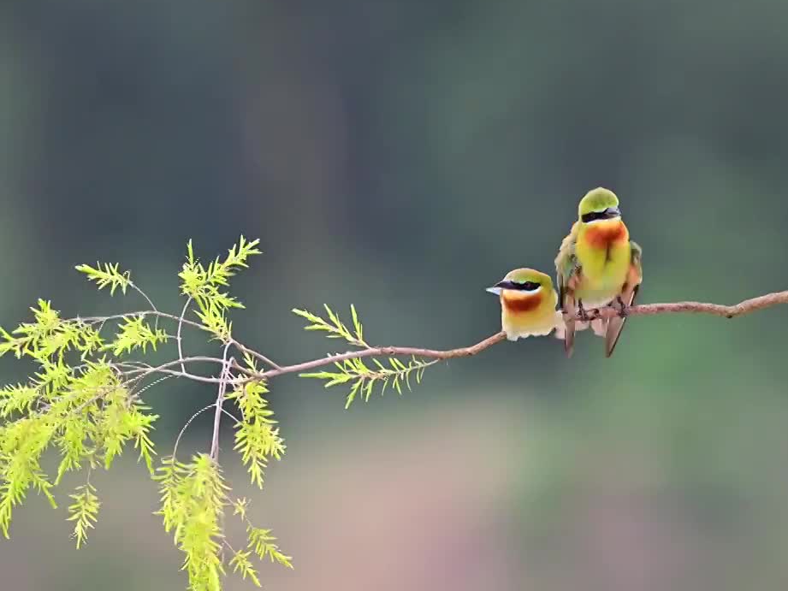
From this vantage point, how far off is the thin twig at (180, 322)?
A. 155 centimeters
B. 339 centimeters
A
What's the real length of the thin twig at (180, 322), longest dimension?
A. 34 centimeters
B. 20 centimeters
B
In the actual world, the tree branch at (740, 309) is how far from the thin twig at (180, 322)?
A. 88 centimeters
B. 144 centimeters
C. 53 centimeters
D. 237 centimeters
C
